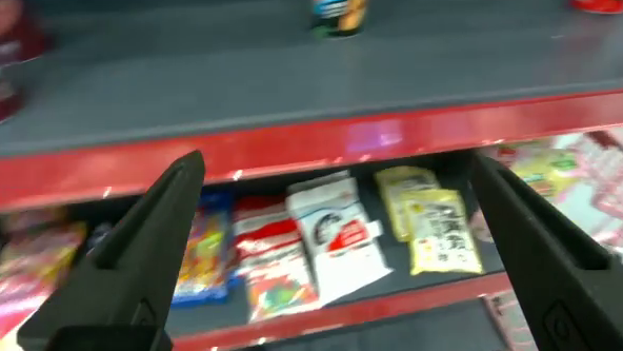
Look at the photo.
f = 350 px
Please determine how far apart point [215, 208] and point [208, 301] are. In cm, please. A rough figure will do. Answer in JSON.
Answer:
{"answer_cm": 19}
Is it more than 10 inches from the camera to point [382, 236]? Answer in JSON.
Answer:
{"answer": true}
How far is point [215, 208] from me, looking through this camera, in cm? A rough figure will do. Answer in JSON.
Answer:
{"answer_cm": 71}
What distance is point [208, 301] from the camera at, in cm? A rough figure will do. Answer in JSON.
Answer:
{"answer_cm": 59}
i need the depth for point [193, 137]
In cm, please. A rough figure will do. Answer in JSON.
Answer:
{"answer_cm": 29}
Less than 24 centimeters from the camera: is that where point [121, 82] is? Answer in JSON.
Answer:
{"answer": false}
